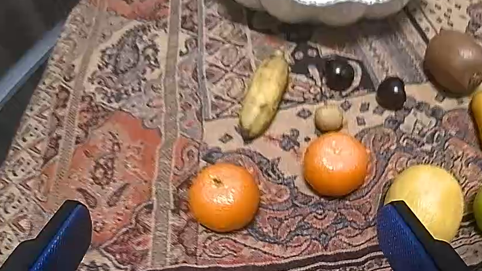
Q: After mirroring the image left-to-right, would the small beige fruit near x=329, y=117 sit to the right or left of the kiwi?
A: right
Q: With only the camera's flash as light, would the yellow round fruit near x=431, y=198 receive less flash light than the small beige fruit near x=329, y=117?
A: no
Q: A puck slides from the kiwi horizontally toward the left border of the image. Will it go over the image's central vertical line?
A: yes
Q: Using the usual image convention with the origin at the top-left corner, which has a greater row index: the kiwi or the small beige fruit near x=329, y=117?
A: the small beige fruit
